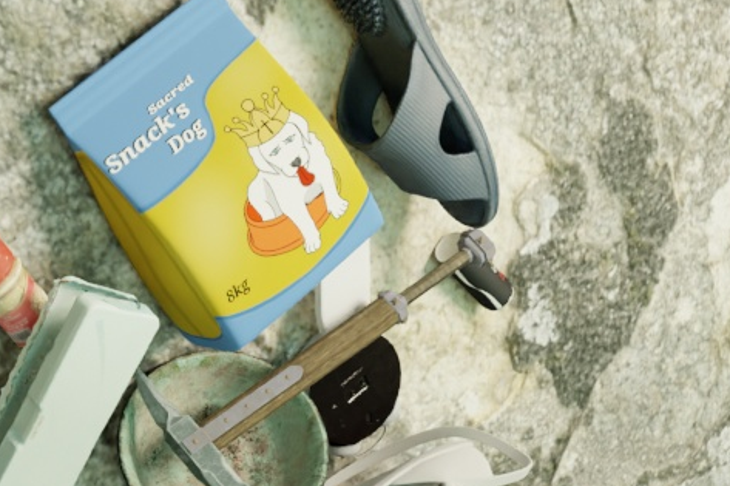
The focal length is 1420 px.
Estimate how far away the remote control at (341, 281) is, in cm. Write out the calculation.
Edge pixels: (368, 242), (321, 331)
True span across the view ≈ 7.8 cm
Span in the image = √((368 - 321)² + (331 - 242)²) = 101 px
Distance from the camera = focal length × true span / span in the image = 1420 × 7.8 / 101 = 109.7 cm
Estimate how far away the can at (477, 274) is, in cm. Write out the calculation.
Edge pixels: (441, 238), (509, 301)
True span across the view ≈ 7.9 cm
Span in the image = √((509 - 441)² + (301 - 238)²) = 93 px
Distance from the camera = focal length × true span / span in the image = 1420 × 7.9 / 93 = 120.6 cm
